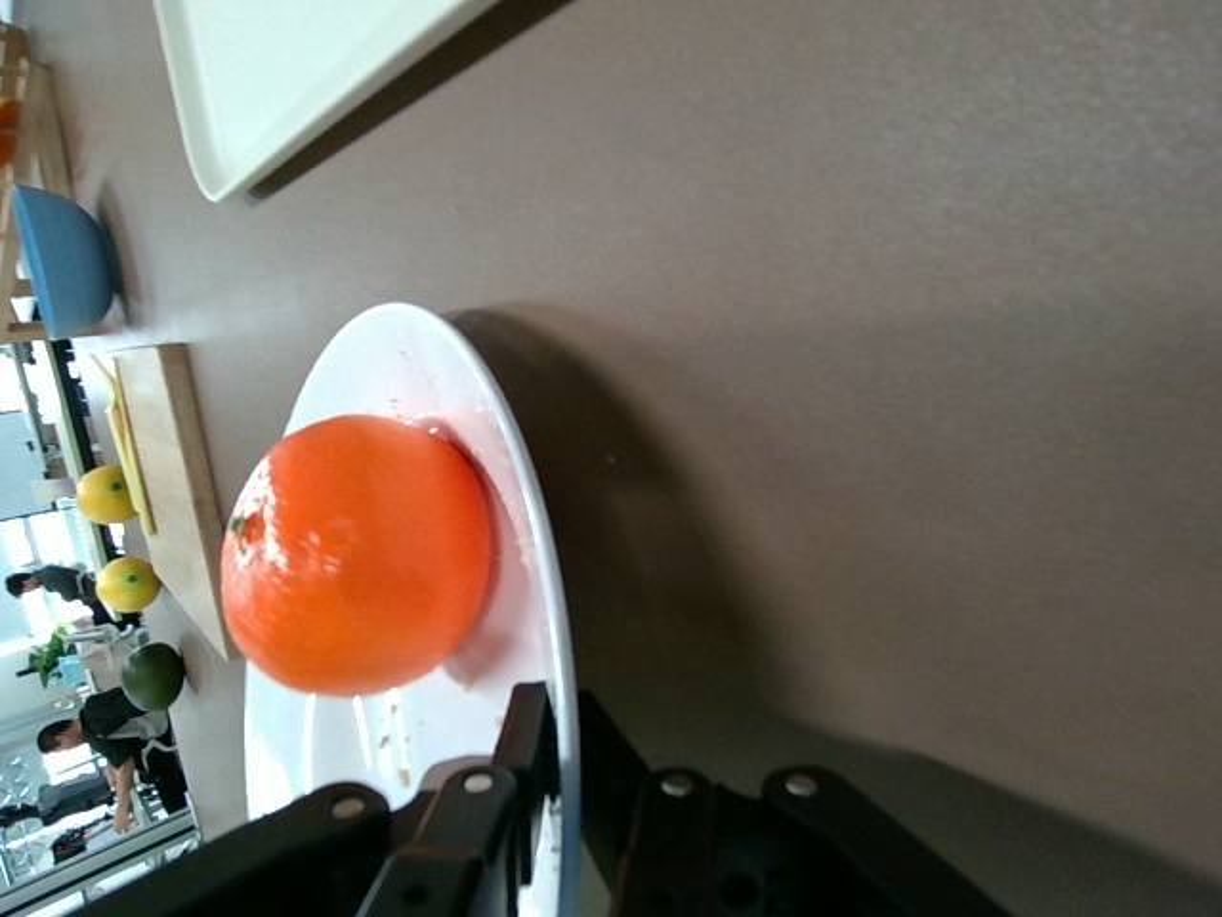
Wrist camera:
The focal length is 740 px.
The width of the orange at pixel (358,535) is 69 mm.
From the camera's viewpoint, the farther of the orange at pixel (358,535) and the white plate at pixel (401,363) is the white plate.
